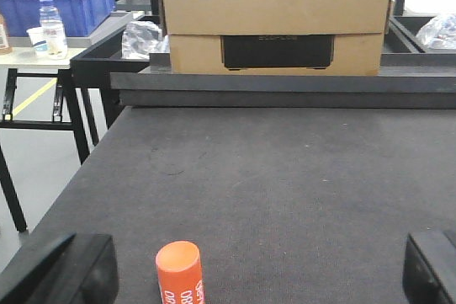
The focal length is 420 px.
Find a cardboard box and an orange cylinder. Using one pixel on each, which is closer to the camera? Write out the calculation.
Cardboard box: at (275, 13), depth ≈ 86.0 cm
Orange cylinder: at (179, 281), depth ≈ 42.1 cm
Comparison: 42.1 < 86.0
Answer: orange cylinder
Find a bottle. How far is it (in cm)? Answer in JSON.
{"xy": [51, 28], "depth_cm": 134.0}
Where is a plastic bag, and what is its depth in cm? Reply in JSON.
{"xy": [455, 33], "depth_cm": 157.9}
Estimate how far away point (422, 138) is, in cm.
81.5
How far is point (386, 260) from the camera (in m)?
0.534
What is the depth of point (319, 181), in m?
0.687
